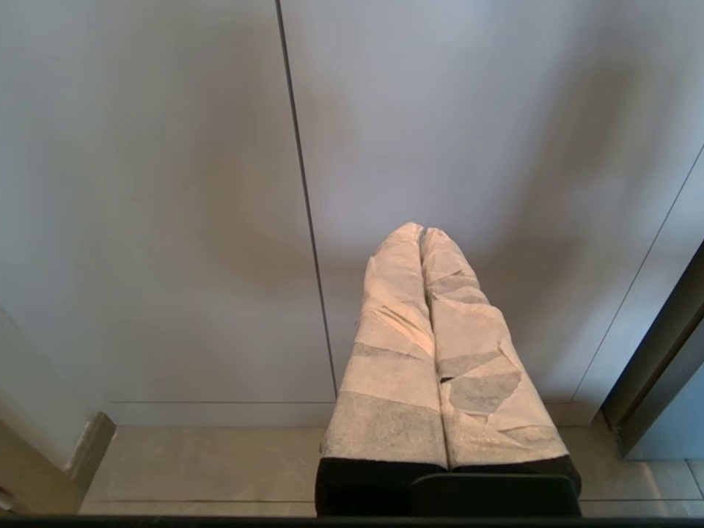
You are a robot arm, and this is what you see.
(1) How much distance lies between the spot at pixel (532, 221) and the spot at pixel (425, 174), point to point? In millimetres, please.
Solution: Close to 160 millimetres.
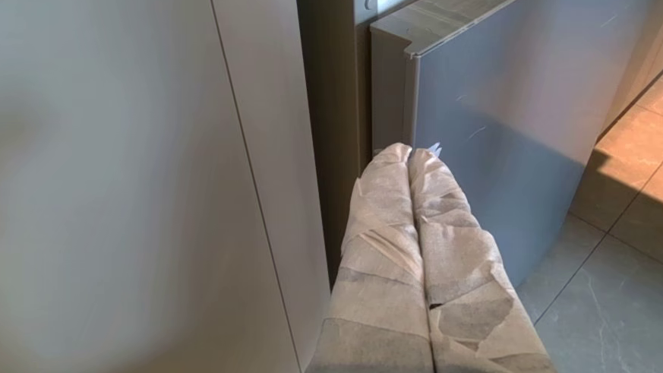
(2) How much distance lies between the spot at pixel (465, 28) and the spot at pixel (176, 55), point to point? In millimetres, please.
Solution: Close to 215 millimetres.
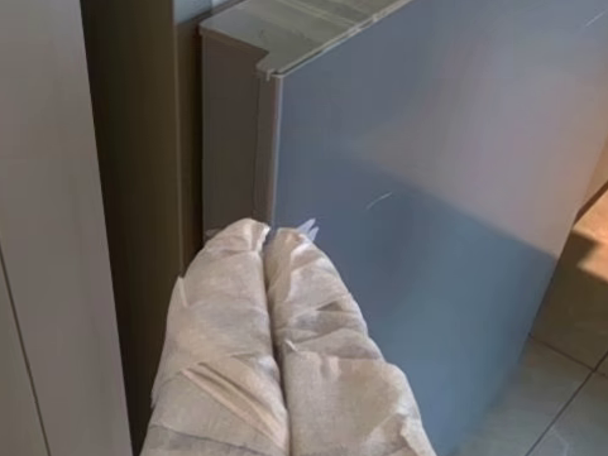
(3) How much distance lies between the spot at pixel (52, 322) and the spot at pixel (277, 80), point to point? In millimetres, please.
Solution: Close to 192 millimetres.
